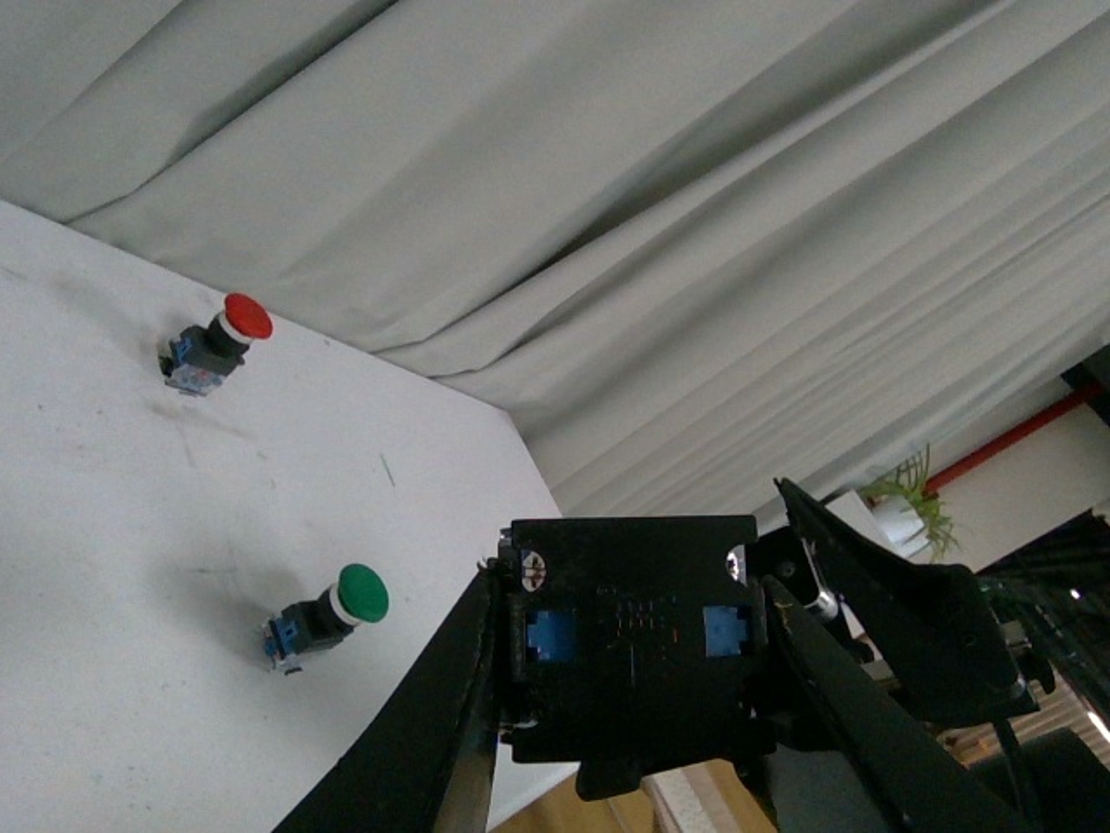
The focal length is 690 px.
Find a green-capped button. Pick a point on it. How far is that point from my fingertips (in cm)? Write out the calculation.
Where the fingertips would meet: at (616, 572), depth ≈ 10.2 cm
Green-capped button: at (365, 594), depth ≈ 41.3 cm
Ahead = object depth − fingertip depth = 41.3 − 10.2 = 31.1 cm
Right of the fingertips ≈ -12.3 cm
Down from the fingertips ≈ 7.9 cm
Total distance = √(ahead² + right² + down²) = √(31.1² + (-12.3)² + 7.9²) = 34.4 cm
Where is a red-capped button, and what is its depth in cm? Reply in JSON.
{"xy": [248, 316], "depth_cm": 47.7}
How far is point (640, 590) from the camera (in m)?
0.084
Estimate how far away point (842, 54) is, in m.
0.652
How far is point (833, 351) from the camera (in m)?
1.088
